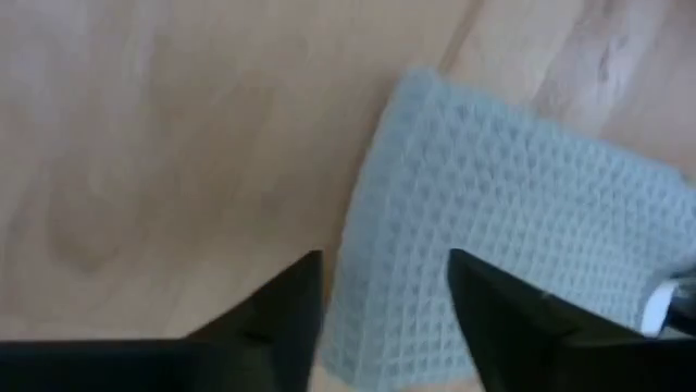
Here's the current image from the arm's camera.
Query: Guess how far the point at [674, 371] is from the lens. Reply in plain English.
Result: About 1.5 in.
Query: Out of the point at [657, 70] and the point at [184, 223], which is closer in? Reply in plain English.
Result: The point at [184, 223] is nearer.
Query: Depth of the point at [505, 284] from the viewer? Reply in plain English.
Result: 3.1 in from the camera.
